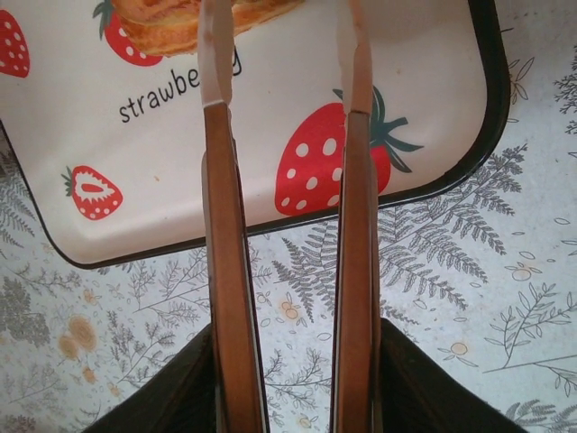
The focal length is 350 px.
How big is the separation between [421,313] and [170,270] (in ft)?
0.62

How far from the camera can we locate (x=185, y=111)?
0.23 metres

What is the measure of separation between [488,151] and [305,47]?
4.16 inches

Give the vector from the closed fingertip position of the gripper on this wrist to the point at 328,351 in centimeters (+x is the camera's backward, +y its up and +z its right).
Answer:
(-14.2, -5.7, 2.4)

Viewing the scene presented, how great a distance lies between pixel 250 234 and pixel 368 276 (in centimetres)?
14.5

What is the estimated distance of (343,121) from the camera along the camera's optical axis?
0.19 metres

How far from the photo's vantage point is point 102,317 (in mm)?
338

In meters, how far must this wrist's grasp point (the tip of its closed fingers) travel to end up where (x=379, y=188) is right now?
0.11

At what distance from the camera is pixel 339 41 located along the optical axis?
0.580ft

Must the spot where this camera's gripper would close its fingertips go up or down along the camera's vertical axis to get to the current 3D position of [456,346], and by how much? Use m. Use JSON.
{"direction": "down", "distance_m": 0.041}

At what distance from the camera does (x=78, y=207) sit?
30.0 cm

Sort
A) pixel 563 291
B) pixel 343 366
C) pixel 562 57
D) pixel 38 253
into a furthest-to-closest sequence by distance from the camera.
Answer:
pixel 38 253 > pixel 563 291 > pixel 562 57 > pixel 343 366

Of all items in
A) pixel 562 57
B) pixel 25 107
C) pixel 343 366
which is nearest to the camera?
pixel 343 366

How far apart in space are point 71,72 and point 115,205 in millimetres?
104

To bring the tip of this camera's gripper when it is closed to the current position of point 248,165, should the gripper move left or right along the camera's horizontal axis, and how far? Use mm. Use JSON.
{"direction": "left", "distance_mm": 28}

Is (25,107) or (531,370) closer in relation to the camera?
(531,370)

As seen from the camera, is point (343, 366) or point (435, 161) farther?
point (435, 161)

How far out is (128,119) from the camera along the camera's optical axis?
25.1 centimetres

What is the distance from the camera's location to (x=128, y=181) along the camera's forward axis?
0.878ft

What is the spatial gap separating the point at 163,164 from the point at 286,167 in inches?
3.78

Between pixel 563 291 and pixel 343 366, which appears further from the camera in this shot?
pixel 563 291

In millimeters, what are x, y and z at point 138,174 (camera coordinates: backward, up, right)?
(-262, 34, -113)

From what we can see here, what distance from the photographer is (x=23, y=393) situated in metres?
0.46

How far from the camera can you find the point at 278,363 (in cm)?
26.0

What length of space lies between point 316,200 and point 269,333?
0.11 meters

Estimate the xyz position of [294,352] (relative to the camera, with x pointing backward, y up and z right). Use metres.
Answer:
(-0.251, -0.095, 0.003)

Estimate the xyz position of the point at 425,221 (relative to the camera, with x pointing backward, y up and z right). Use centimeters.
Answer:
(-18.8, -0.1, 7.3)
